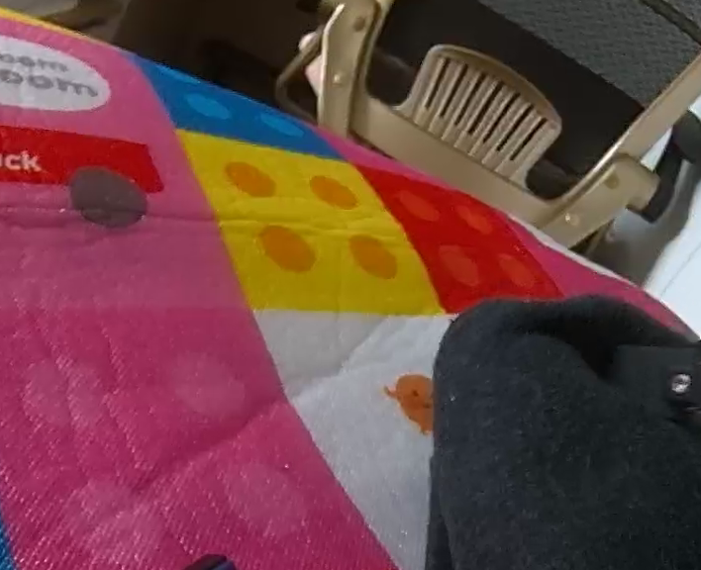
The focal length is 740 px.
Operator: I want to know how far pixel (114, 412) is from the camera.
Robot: Around 181 mm.
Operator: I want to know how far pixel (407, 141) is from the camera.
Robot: Around 941 mm.
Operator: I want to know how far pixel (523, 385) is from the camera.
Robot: Around 174 mm.
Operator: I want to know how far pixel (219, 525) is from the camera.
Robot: Around 169 mm.
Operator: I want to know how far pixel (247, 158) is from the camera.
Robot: Around 307 mm.
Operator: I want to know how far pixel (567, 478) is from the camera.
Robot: Around 152 mm.
